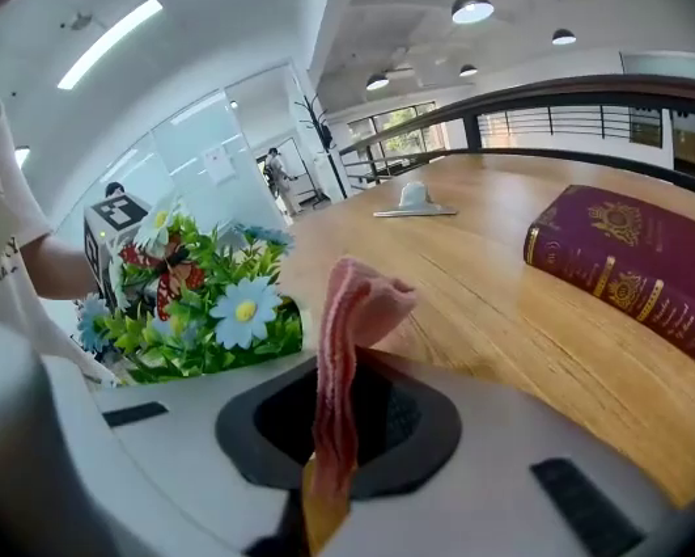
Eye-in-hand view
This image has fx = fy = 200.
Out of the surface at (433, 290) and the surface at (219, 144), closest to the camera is the surface at (433, 290).
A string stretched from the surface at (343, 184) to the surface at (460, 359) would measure 245.6 centimetres.
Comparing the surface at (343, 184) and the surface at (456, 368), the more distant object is the surface at (343, 184).
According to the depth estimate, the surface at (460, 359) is 14.2 centimetres from the camera.
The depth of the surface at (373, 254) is 30.8 centimetres.
